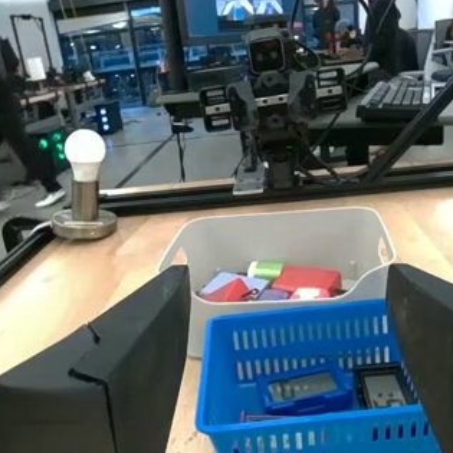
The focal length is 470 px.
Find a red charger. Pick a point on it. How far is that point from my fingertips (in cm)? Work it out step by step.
Where the fingertips would meet: at (287, 280), depth: about 11.0 cm
Red charger: at (299, 278), depth: about 44.6 cm
Forward = object depth - fingertip depth = 44.6 - 11.0 = 33.6 cm
Right of the fingertips: about 4.3 cm
Down from the fingertips: about 5.6 cm
Total distance = sqrt(forward^2 + right^2 + down^2) = sqrt(33.6^2 + 4.3^2 + 5.6^2) = 34.3 cm
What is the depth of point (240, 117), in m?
0.59
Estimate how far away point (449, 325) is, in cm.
7.9
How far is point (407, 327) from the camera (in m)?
0.10
